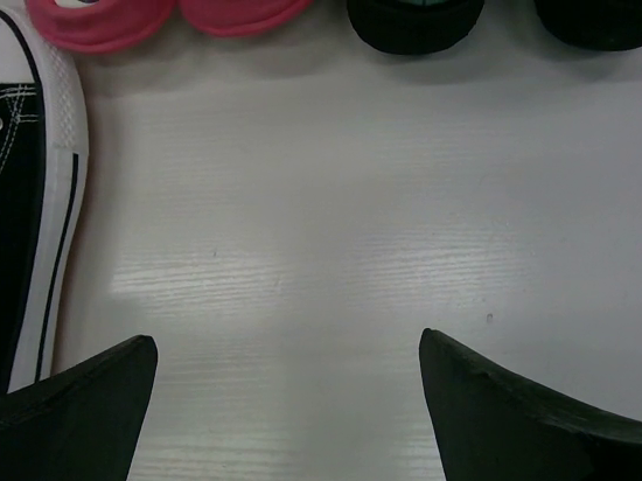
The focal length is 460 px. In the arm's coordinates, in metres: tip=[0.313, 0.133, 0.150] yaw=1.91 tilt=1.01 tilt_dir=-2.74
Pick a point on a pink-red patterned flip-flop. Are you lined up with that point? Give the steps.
Pink-red patterned flip-flop: pixel (83, 26)
Spot straight below the gripper: (318, 344)
Offset right in the image: about -0.114 m
Offset up in the image: about 0.165 m
Image right, in the arm's axes = (cos(yaw), sin(yaw)) = (cos(1.91), sin(1.91)) = (-0.333, 0.943)
Image up, in the arm's axes = (-sin(yaw), cos(yaw)) = (-0.943, -0.333)
Move = offset right * image right + offset up * image up = -0.114 * (-0.333, 0.943) + 0.165 * (-0.943, -0.333) = (-0.118, -0.162) m
Target = tip + move = (0.313, 0.133) + (-0.118, -0.162) = (0.195, -0.029) m
Length of the move = sqrt((-0.118)^2 + (-0.162)^2) = 0.200 m
Lined up (within 0.02 m)? 0.200 >= 0.02, so no
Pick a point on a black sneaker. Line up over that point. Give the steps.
Black sneaker: pixel (395, 26)
Spot straight below the gripper: (318, 344)
Offset right in the image: about 0.047 m
Offset up in the image: about 0.154 m
Image right, in the arm's axes = (cos(yaw), sin(yaw)) = (cos(1.91), sin(1.91)) = (-0.333, 0.943)
Image up, in the arm's axes = (-sin(yaw), cos(yaw)) = (-0.943, -0.333)
Move = offset right * image right + offset up * image up = 0.047 * (-0.333, 0.943) + 0.154 * (-0.943, -0.333) = (-0.161, -0.007) m
Target = tip + move = (0.313, 0.133) + (-0.161, -0.007) = (0.152, 0.126) m
Length of the move = sqrt((-0.161)^2 + (-0.007)^2) = 0.161 m
Lined up before the move (within 0.02 m)? 0.161 >= 0.02, so no
